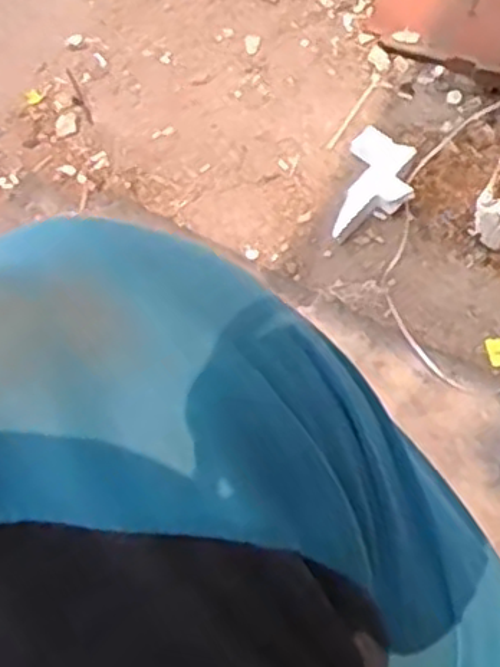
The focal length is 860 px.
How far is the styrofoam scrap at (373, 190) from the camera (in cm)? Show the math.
Edge pixels: (369, 125), (345, 239)
Physical size ~ 24.6 cm
Size in the image = sqrt((369 - 345)**2 + (239 - 125)**2) = 116 px
Distance = focal length * physical size / size in the image = 860 * 24.6 / 116 = 182.4 cm
